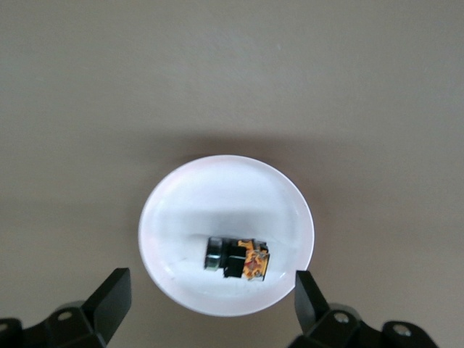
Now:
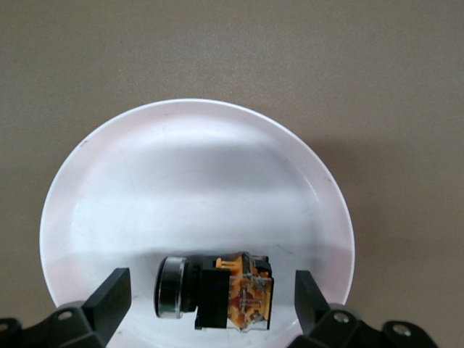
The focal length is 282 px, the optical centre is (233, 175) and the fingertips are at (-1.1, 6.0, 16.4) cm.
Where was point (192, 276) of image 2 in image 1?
[225, 249]
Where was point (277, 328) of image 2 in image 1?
[268, 281]
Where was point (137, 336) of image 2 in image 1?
[185, 280]
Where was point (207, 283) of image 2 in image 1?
[234, 253]
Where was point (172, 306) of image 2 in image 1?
[214, 264]
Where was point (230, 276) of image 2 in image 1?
[246, 251]
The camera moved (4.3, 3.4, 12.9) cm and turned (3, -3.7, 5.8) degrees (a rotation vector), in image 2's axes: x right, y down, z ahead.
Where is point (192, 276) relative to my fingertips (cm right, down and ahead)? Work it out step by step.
Match in image 1: (225, 249)
Lens distortion: small
Without the rotation = (225, 249) rotated by (-3, 3.7, -5.8) degrees = (252, 265)
Parallax in x = 252 - 192 = 60 px
Pixels from centre = 252 - 233 = 19 px
Depth = (focal length * move right - pixels from centre * move ahead) / parallax = (282 * 4.3 - 19 * 12.9) / 60 = (1212.6 - 245.1) / 60 = 967.5 / 60 = 16.1 cm
Right of the camera = (x - centre x) * depth / focal length = (192 - 233) * 16.1 / 282 = -2.3 cm
Down from the camera = (y - centre y) * depth / focal length = (276 - 175) * 16.1 / 282 = 5.8 cm
From the fingertips = (right, down, depth) - fingertips = (-2.3, 5.8, 16.1) - (-1.1, 6.0, 16.4) = (-1.2, -0.2, -0.3) cm
Between the fingers? yes
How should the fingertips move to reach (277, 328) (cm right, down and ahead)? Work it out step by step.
Match in image 1: (268, 281)
Lens distortion: small, but there's too little parallax to triangulate reliably
Estimated depth ~ 18.2 cm
Right of the camera = (x - centre x) * depth / focal length = (277 - 233) * 18.2 / 282 = 2.8 cm
Down from the camera = (y - centre y) * depth / focal length = (328 - 175) * 18.2 / 282 = 9.9 cm
From the fingertips = (right, down, depth) - fingertips = (2.8, 9.9, 18.2) - (-1.1, 6.0, 16.4) = (3.9, 3.9, 1.8) cm
Between the fingers? no
